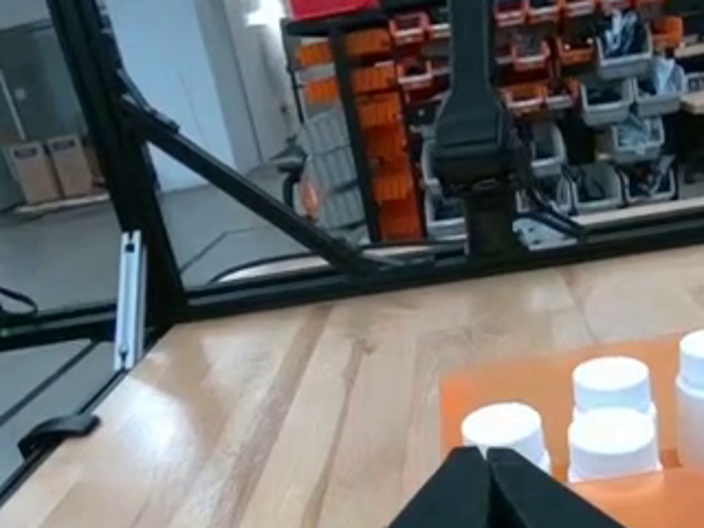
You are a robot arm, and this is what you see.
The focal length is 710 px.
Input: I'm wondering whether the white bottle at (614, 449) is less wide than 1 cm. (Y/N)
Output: N.
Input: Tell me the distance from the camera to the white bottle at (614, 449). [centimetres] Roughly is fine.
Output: 28 cm.
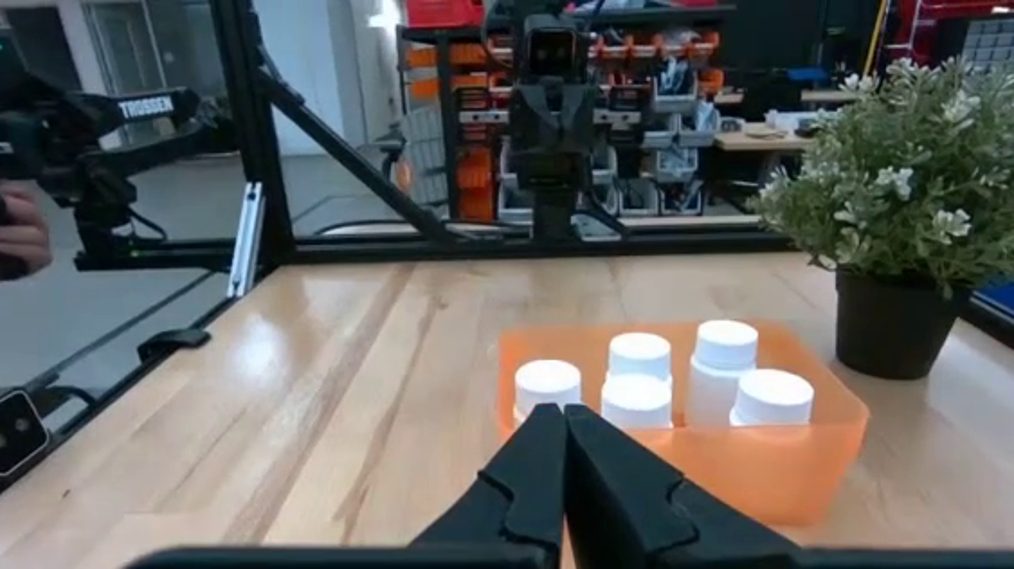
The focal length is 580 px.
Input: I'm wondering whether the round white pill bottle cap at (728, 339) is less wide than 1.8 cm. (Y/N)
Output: N.
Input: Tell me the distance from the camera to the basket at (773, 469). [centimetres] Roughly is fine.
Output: 28 cm.
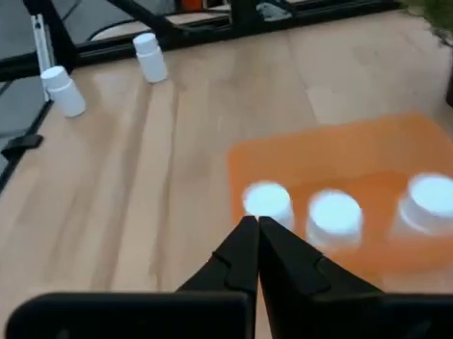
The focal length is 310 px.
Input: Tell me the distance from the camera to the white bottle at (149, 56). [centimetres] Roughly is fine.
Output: 50 cm.
